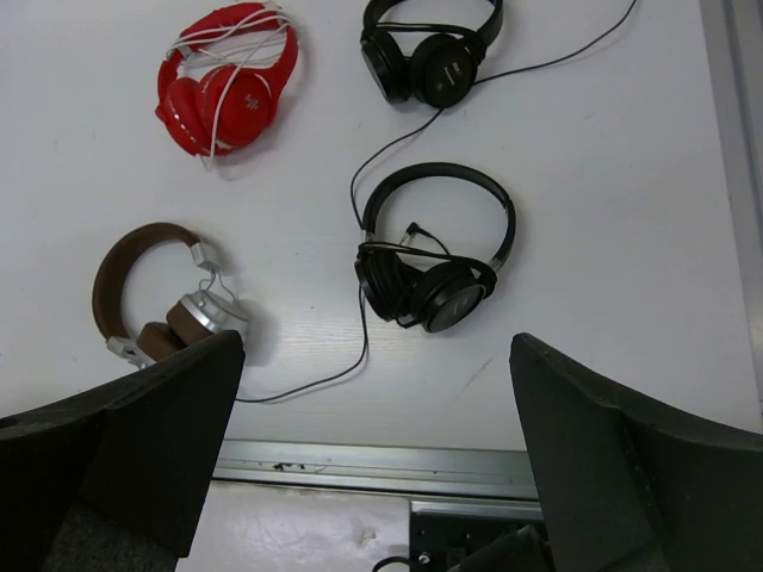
Q: Is the headphones near (438, 74) further left than the gripper is? Yes or no?
A: No.
Q: How far forward must the end effector still travel before its fingertips come level with the headphones near (438, 74) in cm?
A: 37.0 cm.
